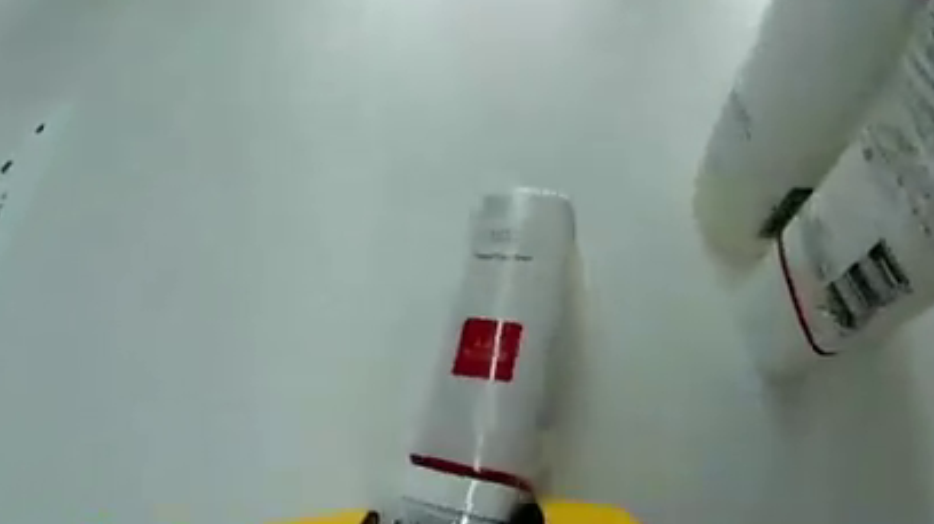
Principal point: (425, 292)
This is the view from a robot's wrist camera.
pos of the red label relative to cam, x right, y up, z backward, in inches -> (0.7, -0.6, -4.5)
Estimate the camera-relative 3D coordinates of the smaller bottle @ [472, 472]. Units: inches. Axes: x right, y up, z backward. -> (0.5, -1.6, -3.9)
